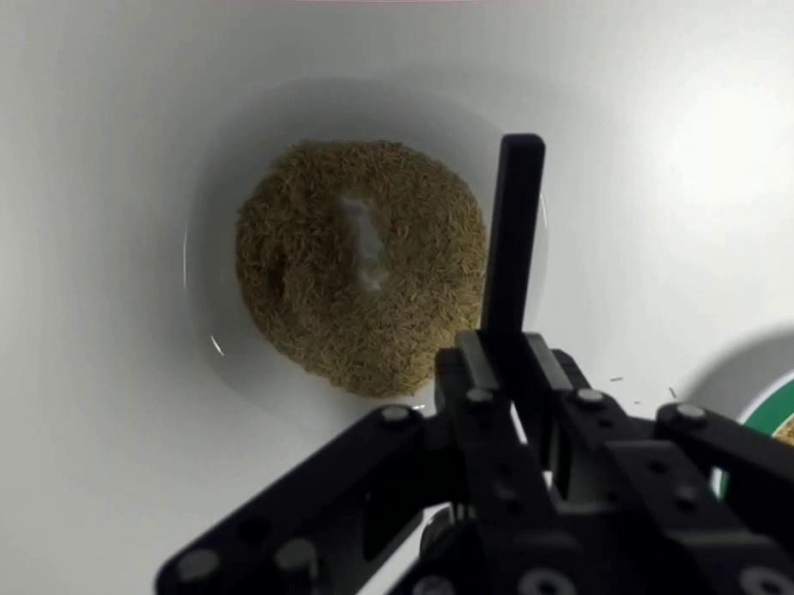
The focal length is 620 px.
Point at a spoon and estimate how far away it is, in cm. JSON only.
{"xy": [514, 234], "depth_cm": 16.0}
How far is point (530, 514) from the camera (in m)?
0.089
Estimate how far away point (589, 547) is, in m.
0.091
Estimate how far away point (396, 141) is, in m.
0.364
